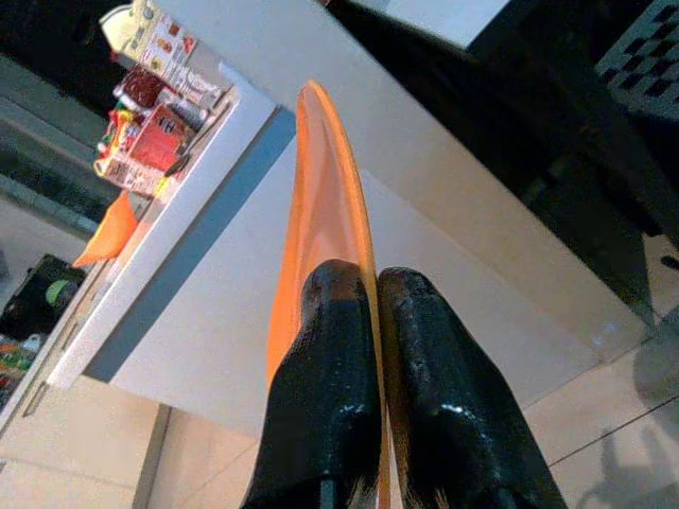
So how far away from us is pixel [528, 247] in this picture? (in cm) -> 62.8
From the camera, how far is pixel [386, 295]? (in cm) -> 8.3
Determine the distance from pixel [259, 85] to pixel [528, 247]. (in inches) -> 17.2
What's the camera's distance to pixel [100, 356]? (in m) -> 0.661
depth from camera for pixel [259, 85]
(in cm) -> 44.8
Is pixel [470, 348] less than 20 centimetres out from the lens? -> yes
